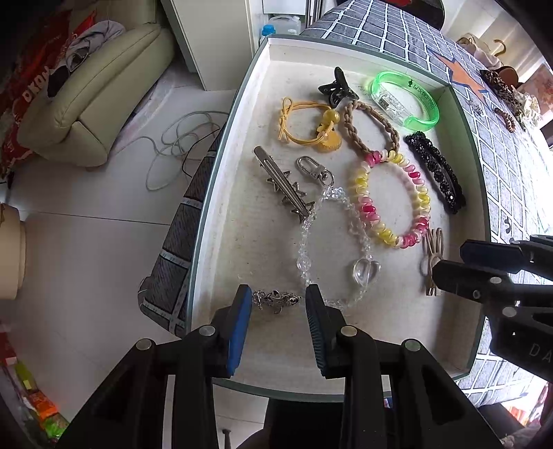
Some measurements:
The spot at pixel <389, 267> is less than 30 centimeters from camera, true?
yes
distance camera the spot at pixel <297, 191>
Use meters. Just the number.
0.146
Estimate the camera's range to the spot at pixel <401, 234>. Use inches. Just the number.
5.6
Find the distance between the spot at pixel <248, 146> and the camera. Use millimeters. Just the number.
158
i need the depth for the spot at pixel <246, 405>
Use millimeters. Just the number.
627
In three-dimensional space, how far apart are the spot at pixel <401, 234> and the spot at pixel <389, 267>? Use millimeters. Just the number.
28
